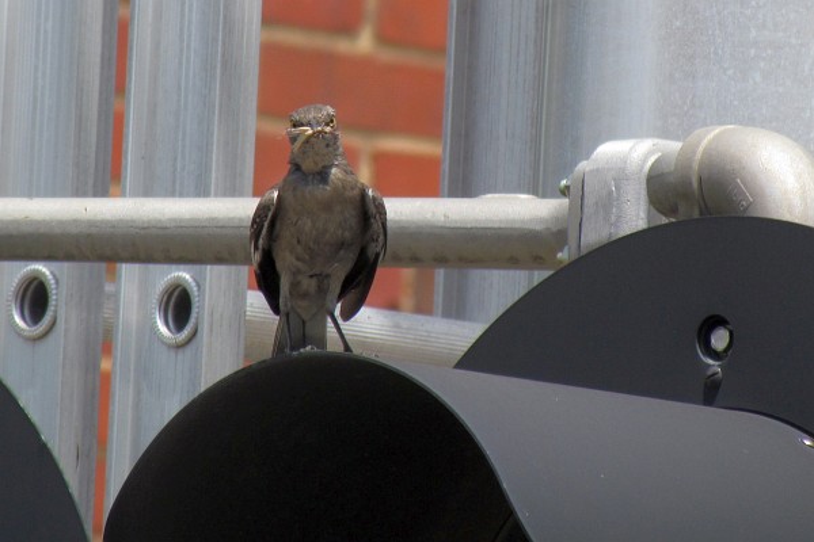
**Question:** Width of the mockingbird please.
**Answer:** Looks like 0.1 meters.

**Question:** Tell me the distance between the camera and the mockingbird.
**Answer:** The mockingbird sits about 1.8 meters away.

